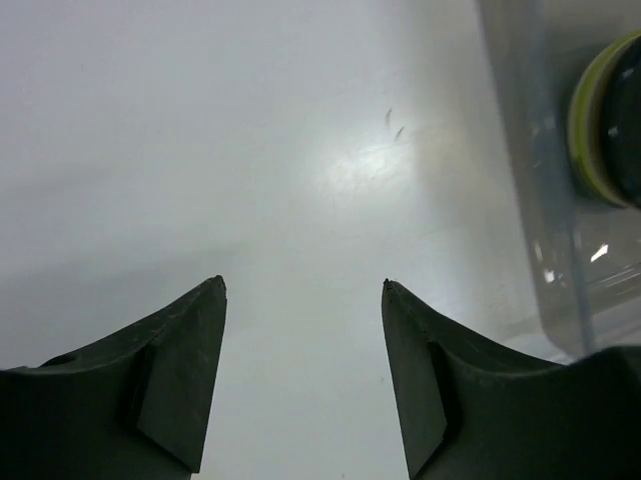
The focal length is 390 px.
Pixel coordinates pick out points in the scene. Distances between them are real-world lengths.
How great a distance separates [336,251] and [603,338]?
0.995 ft

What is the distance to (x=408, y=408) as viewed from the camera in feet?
0.359

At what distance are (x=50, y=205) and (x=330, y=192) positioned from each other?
20.9 cm

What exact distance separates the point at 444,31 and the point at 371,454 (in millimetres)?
383

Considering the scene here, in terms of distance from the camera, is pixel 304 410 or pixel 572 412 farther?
pixel 304 410

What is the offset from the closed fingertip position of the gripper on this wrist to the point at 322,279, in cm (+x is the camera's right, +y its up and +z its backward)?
(0.5, -1.5, -18.4)

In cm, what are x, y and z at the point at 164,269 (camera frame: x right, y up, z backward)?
(-12.5, -2.3, -30.6)

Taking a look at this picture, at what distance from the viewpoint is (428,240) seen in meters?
0.348

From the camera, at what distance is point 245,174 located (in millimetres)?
309

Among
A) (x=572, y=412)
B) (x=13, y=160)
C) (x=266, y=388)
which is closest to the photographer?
(x=572, y=412)

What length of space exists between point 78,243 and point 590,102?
413 mm

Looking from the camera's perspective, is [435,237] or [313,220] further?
[435,237]

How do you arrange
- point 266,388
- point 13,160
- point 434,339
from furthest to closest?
point 266,388 > point 13,160 > point 434,339

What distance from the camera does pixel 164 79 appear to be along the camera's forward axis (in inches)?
11.34

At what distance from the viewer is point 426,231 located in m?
0.347

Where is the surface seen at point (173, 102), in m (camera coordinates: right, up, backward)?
(-0.113, 0.103, -0.292)

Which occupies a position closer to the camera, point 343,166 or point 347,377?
point 343,166

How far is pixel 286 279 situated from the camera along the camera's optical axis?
327 millimetres

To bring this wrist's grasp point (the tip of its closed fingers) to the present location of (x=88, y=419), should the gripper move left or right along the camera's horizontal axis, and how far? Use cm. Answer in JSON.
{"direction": "left", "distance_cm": 2.9}

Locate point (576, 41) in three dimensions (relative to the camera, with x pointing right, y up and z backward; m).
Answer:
(0.227, 0.180, -0.351)

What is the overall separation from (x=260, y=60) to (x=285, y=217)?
0.123 metres

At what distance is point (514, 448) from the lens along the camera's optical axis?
0.186 ft

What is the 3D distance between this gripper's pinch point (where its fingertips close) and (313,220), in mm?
179

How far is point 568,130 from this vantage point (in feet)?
1.128

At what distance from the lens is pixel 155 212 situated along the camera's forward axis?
299 millimetres

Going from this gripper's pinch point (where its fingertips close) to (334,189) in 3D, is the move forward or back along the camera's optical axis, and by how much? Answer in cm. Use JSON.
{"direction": "forward", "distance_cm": 17.6}

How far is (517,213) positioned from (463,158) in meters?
0.076
